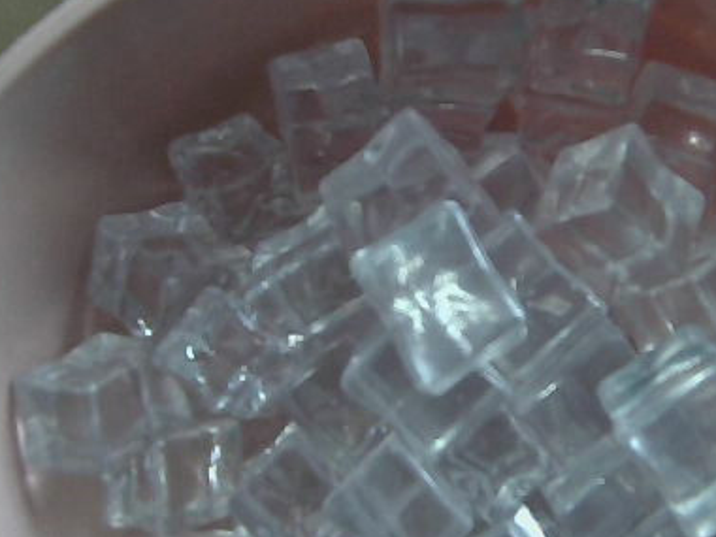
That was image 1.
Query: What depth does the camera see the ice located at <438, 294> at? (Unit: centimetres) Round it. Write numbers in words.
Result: sixteen centimetres
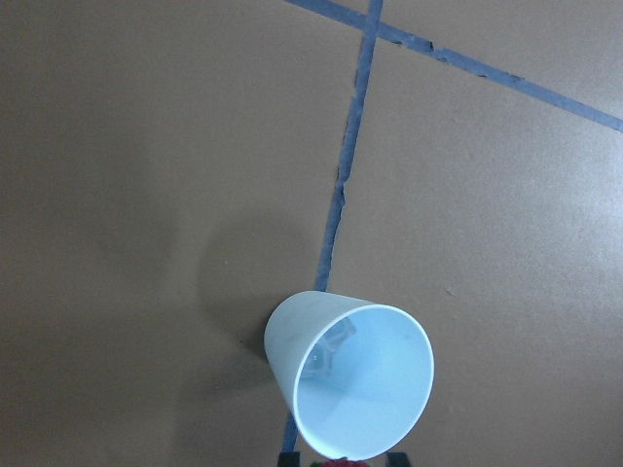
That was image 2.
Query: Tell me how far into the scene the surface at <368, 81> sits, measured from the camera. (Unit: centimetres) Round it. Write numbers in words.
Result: twenty-nine centimetres
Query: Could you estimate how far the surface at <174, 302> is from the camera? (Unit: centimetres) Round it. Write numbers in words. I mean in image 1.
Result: eighteen centimetres
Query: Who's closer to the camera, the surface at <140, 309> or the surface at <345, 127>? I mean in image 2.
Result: the surface at <140, 309>
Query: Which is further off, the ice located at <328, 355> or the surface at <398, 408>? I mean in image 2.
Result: the ice located at <328, 355>
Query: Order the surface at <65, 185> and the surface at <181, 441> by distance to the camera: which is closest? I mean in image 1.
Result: the surface at <65, 185>
